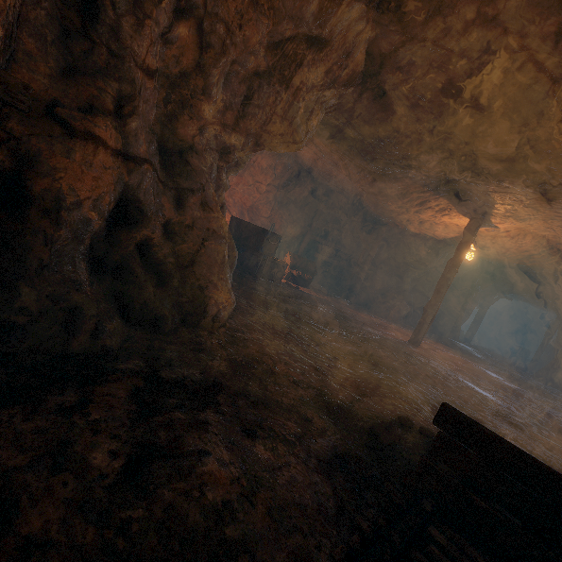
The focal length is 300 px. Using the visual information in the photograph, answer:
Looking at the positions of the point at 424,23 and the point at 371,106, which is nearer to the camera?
the point at 424,23

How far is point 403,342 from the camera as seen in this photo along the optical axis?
10.4m

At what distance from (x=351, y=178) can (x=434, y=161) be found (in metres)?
3.94

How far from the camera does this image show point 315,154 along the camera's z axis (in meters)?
11.6

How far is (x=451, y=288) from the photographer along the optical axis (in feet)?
64.4

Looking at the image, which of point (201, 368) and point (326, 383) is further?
point (326, 383)

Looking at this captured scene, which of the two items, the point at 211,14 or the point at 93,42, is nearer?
the point at 93,42

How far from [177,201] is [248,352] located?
7.94 ft

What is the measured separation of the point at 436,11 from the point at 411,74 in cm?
118

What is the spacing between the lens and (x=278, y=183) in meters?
15.6

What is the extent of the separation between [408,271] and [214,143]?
1478 centimetres

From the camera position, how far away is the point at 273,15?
3736 mm

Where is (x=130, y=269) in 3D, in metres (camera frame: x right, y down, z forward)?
(-1.72, -0.13, 3.42)

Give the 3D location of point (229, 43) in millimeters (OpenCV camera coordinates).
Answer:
(-640, -2945, 3829)

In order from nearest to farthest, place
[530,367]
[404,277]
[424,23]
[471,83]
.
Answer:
[424,23]
[471,83]
[404,277]
[530,367]

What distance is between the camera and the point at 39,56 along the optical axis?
8.12 feet

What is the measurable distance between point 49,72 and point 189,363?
279 centimetres

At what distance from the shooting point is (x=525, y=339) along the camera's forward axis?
971 inches

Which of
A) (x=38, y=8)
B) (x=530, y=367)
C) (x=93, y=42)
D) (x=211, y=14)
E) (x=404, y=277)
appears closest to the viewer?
(x=38, y=8)

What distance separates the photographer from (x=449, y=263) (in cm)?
1047

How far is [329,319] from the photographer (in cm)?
865

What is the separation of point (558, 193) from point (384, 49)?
4977 millimetres

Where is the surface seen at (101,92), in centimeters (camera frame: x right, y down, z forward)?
(-172, -180, 290)
